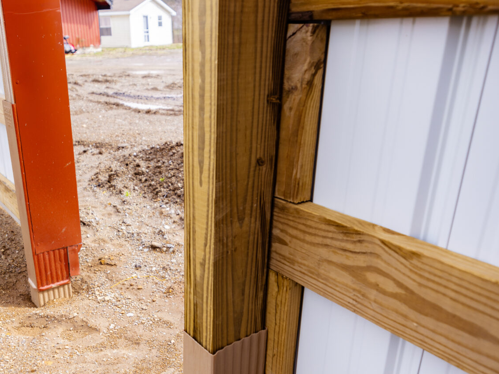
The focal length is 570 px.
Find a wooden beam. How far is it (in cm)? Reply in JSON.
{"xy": [300, 111], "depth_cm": 158.5}
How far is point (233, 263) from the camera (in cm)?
166.0
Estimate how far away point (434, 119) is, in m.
1.398
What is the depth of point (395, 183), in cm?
146.5
